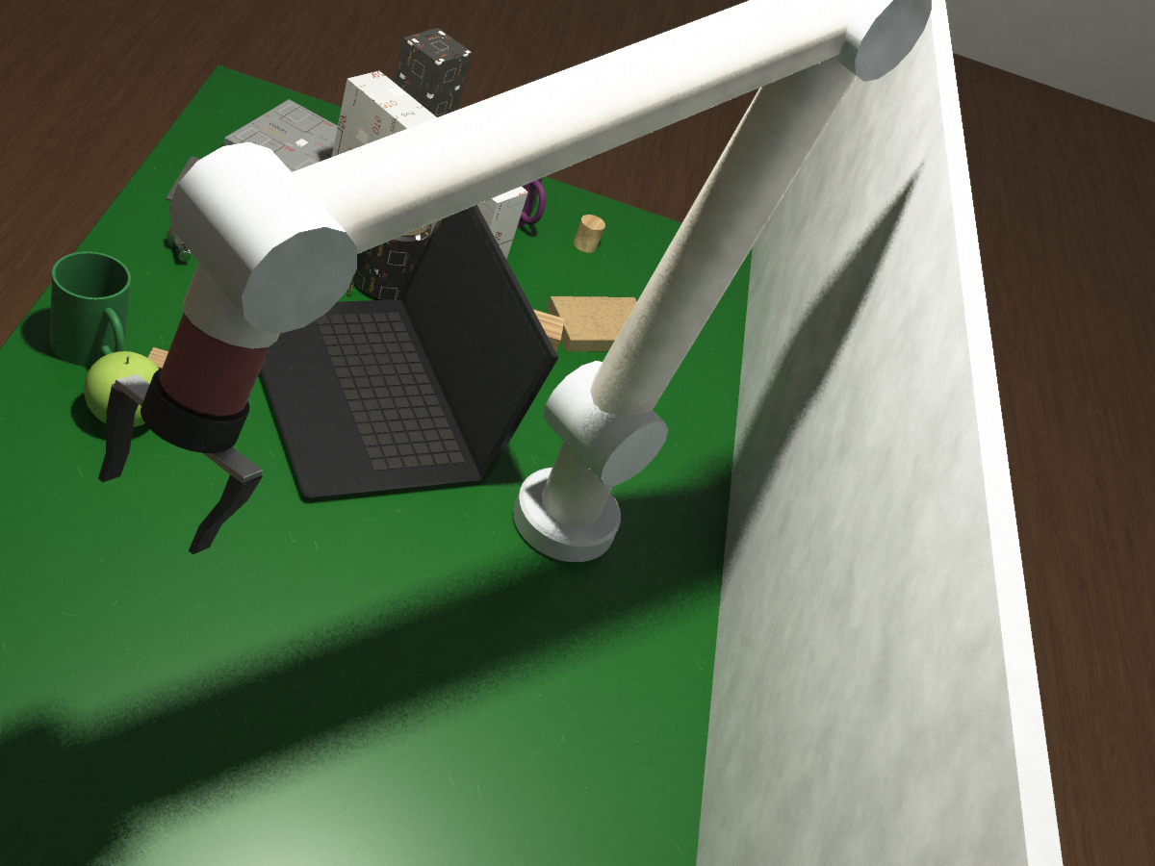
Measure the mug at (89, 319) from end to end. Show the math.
Real span ≈ 12.8 cm
Edge pixels: (87, 366), (92, 252)
Apparent span = √((92 - 87)² + (366 - 252)²) = 114 px
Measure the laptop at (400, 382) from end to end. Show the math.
Real span ≈ 31.9 cm
Edge pixels: (283, 446), (533, 312)
Apparent span = √((533 - 283)² + (446 - 312)²) = 284 px
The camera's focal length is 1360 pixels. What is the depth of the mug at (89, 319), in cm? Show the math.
Distance = focal length × real span / apparent span = 1360 × 12.8 / 114 = 152.7 cm
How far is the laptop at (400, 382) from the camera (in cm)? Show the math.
Distance = focal length × real span / apparent span = 1360 × 31.9 / 284 = 152.8 cm
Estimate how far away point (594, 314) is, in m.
1.841
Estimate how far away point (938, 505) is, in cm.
97.9
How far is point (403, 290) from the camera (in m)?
1.761
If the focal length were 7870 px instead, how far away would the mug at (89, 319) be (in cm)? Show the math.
Distance = focal length × real span / apparent span = 7870 × 12.8 / 114 = 883.6 cm
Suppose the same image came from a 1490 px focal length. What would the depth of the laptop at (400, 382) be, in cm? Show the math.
Distance = focal length × real span / apparent span = 1490 × 31.9 / 284 = 167.4 cm
